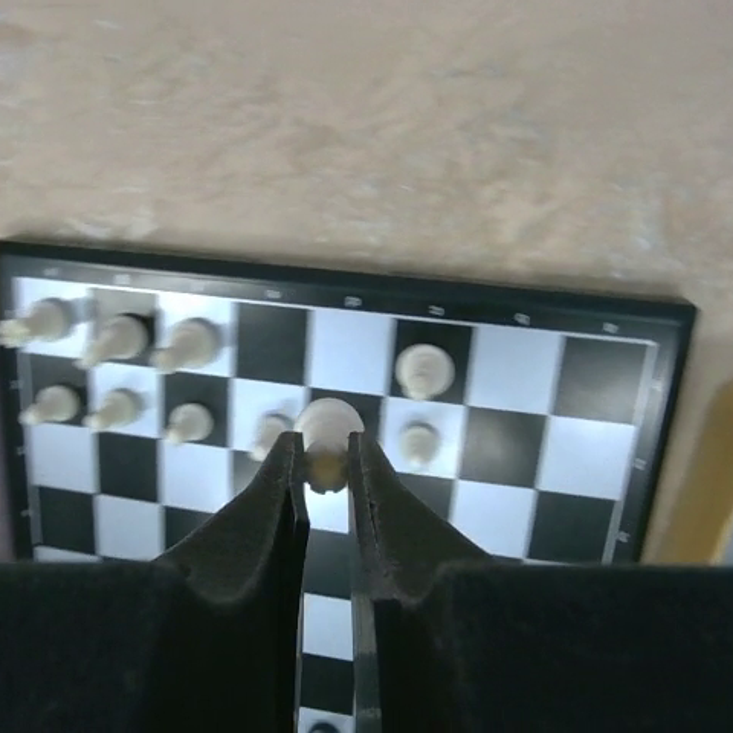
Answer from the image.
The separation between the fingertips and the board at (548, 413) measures 13.3 centimetres.
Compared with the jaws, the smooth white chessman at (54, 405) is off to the left.
